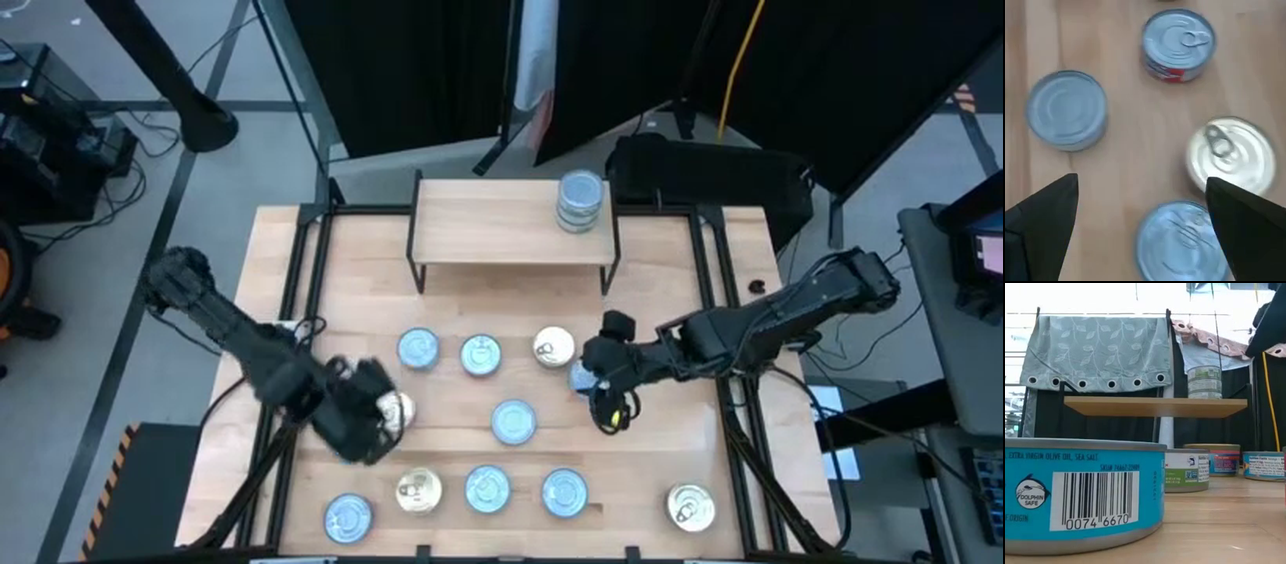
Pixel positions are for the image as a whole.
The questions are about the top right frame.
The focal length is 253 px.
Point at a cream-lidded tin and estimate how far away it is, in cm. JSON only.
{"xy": [1231, 157], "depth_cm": 23.7}
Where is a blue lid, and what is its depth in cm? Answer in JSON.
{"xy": [1182, 237], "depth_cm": 22.6}
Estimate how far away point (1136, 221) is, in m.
0.260
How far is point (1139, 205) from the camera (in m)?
0.265
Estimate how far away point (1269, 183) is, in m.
0.226
